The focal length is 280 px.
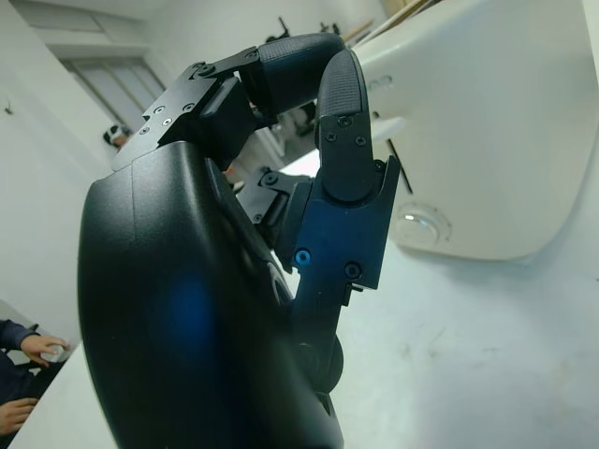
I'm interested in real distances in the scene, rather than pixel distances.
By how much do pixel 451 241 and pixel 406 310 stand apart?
0.183ft

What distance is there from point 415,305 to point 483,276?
1.84 inches

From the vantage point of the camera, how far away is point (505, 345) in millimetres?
145

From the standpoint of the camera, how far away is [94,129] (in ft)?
5.532

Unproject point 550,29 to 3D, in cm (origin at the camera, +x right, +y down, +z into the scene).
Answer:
(12.6, -9.2, 13.0)

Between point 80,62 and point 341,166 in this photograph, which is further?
point 80,62

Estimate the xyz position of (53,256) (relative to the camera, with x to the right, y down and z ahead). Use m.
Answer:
(-1.118, 0.184, 1.290)

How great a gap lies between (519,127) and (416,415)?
0.504 feet

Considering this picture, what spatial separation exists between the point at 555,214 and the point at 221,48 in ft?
9.721

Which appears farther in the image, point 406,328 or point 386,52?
point 406,328

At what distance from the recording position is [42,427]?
36.0 centimetres

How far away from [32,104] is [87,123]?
0.882 feet

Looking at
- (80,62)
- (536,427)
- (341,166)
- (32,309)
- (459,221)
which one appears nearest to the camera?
(341,166)

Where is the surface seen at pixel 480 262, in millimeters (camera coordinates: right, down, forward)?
(127, 30, 187)

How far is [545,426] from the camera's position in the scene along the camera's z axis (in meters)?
0.114

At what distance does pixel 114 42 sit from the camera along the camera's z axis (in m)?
2.236

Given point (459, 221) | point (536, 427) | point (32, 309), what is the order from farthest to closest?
point (32, 309)
point (459, 221)
point (536, 427)

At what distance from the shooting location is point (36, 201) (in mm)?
1312

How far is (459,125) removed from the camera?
132 mm

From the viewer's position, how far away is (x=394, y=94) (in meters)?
0.137

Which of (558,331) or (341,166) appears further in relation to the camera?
(558,331)

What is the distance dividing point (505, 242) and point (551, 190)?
3.6 centimetres

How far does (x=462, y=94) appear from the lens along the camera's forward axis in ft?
0.408
